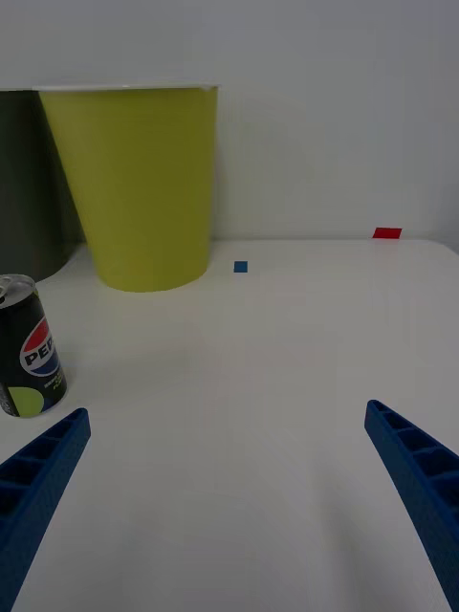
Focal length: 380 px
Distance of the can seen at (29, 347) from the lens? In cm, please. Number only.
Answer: 27.3
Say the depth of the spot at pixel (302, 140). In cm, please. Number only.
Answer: 55.1
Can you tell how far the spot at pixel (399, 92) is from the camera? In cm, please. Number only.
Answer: 51.6
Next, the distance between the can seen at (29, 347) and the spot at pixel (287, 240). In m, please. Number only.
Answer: 0.459
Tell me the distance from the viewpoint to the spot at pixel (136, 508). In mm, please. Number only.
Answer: 236
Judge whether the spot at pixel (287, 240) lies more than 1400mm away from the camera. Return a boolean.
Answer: False
